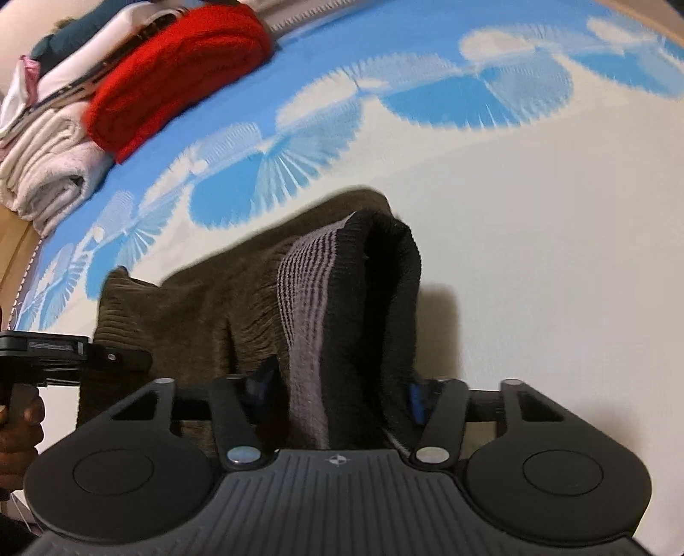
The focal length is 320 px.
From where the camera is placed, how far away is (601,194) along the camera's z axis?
18.1 centimetres

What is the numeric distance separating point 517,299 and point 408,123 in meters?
0.22

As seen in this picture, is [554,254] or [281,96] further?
[281,96]

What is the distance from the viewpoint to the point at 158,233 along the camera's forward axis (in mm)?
407

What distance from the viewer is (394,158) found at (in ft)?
0.93

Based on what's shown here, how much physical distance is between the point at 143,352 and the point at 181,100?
78.0 centimetres

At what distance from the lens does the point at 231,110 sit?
1.801ft

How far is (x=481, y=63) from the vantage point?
320 millimetres

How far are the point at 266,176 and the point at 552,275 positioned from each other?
314mm

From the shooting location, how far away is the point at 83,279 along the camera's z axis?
18.75 inches

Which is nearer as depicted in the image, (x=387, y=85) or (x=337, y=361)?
(x=337, y=361)

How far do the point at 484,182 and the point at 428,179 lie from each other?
0.05 metres

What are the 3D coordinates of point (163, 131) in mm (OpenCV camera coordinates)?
(-499, -437, 715)

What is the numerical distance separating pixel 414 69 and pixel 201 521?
1.602 feet

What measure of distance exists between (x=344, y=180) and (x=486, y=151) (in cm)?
13.6

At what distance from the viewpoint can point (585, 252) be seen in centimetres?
17.0

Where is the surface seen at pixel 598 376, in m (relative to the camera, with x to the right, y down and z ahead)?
(0.148, 0.051, 0.135)

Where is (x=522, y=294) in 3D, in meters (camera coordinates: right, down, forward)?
(0.114, 0.004, 0.179)

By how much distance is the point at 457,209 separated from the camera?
0.749 feet

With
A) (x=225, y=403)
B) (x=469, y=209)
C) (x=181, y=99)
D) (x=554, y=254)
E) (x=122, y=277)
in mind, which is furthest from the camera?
(x=181, y=99)

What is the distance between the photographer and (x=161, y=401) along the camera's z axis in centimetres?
7.2

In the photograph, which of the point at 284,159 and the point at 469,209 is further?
the point at 284,159

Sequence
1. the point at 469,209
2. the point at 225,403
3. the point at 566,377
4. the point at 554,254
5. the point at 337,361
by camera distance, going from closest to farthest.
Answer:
1. the point at 225,403
2. the point at 337,361
3. the point at 566,377
4. the point at 554,254
5. the point at 469,209
